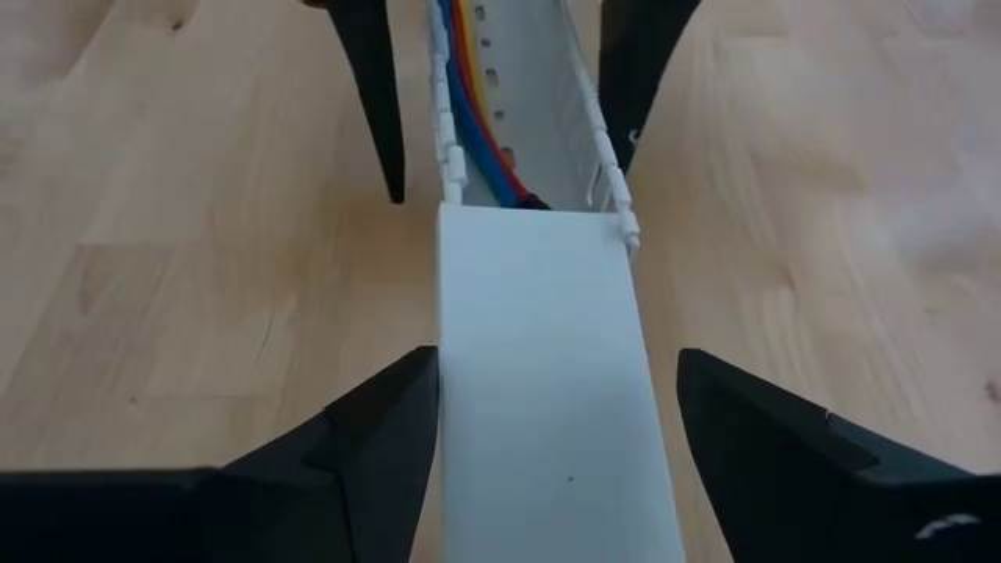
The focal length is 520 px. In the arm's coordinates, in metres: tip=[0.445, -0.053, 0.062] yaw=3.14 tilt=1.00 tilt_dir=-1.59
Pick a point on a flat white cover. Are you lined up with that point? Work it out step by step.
Flat white cover: at (540, 391)
Spot straight below the gripper: (557, 372)
Error right in the image ≈ -0.004 m
Error up in the image ≈ -0.005 m
Image right, in the arm's axes = (cos(yaw), sin(yaw)) = (cos(3.14), sin(3.14)) = (-1.000, 0.002)
Image up, in the arm's axes = (-sin(yaw), cos(yaw)) = (-0.002, -1.000)
Move = error right × image right + error up × image up = -0.004 × (-1.000, 0.002) + (-0.005) × (-0.002, -1.000) = (0.004, 0.005) m
Goal = tip + move = (0.445, -0.053) + (0.004, 0.005) = (0.449, -0.048) m
Distance to move = √(0.004² + 0.005²) = 0.006 m
Lined up (within 0.02 m)? 0.006 < 0.02, so yes
